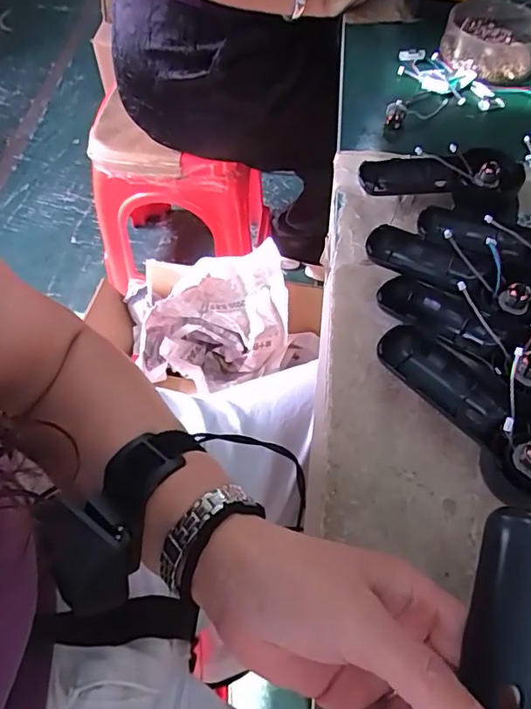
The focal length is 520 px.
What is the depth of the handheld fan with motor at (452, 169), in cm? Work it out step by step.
Opposite edges: (358, 173), (524, 170)
Real size ≈ 15.4 cm
Size in pixels = sqrt((524 - 358)^2 + (173 - 170)^2) = 166 px
Distance = focal length * real size / size in pixels = 520 * 15.4 / 166 = 48.2 cm
